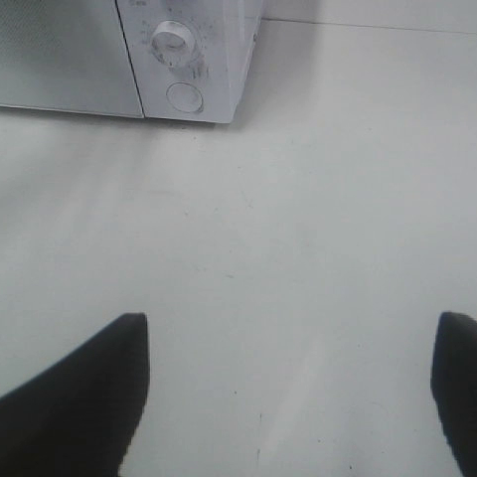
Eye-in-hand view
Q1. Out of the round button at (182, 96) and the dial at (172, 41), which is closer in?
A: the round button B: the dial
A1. B

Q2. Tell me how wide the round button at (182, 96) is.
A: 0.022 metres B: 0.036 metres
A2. B

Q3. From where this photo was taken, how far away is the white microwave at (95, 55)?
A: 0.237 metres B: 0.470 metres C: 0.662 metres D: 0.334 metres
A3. B

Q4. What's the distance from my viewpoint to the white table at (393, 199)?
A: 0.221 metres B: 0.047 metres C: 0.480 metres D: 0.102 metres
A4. C

